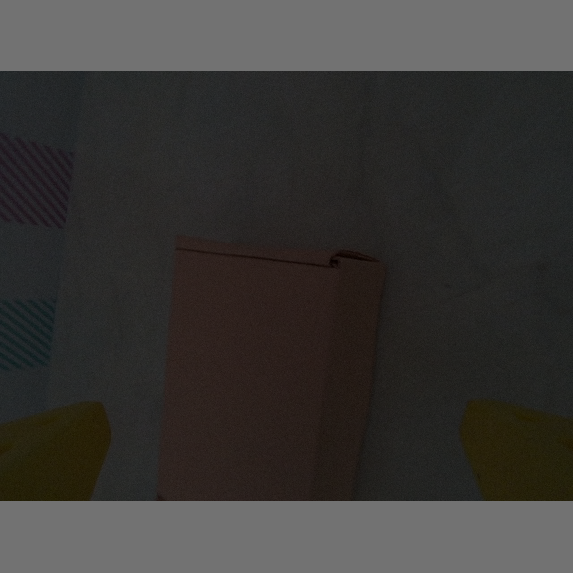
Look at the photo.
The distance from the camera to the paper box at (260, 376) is 14.9 cm.
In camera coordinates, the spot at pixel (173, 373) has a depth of 18.7 cm.
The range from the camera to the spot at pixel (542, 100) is 12.4 cm.
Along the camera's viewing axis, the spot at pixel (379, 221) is 16.1 cm out.
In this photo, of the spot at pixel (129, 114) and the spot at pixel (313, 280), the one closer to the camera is the spot at pixel (313, 280).
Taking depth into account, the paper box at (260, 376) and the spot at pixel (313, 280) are 4.8 cm apart.
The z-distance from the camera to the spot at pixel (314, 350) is 13.2 cm.
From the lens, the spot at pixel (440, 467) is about 14.4 cm away.
